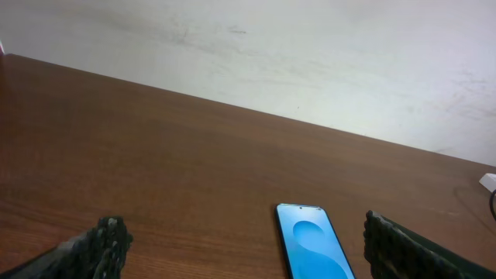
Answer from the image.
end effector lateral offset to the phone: 3.1 inches to the right
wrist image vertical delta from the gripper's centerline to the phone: 7.1 inches down
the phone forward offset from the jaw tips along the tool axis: 5.2 inches
